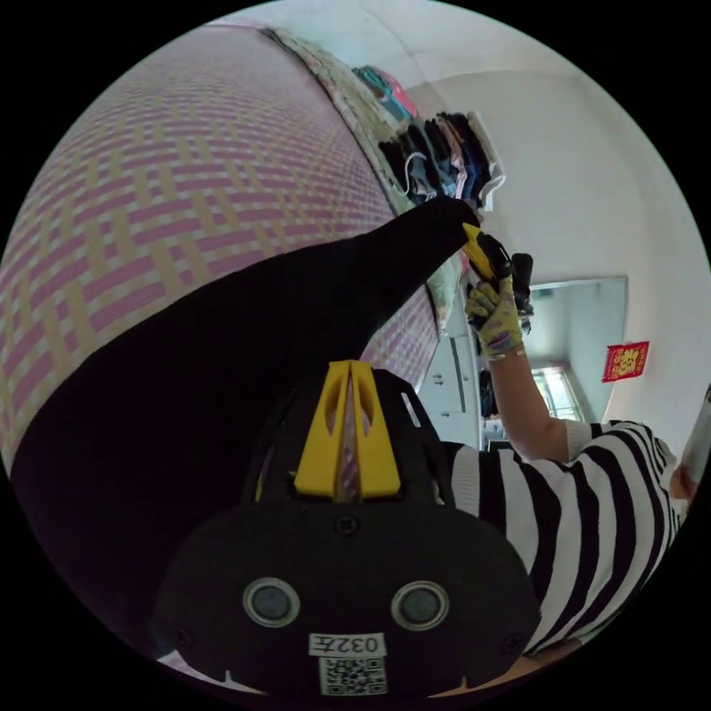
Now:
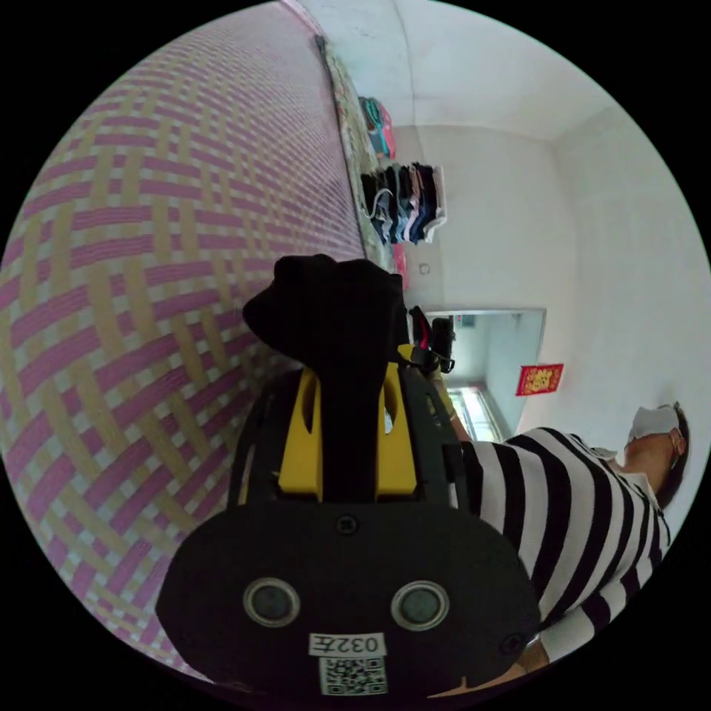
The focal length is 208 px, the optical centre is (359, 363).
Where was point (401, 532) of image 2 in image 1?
on the gripper
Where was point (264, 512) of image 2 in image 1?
on the gripper
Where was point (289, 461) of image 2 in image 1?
moved
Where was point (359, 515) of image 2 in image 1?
on the gripper
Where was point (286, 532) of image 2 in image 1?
on the gripper
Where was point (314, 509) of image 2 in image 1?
on the gripper
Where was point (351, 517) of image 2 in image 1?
on the gripper
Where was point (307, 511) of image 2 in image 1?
on the gripper
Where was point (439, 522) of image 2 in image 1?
on the gripper
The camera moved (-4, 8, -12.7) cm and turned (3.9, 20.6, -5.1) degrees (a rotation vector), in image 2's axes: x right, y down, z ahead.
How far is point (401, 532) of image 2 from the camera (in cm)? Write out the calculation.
Match in image 1: it moves with the camera, so can't triangulate
Estimated depth: about 4.4 cm
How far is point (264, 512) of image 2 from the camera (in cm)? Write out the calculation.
Match in image 1: it moves with the camera, so can't triangulate
Estimated depth: about 4.7 cm
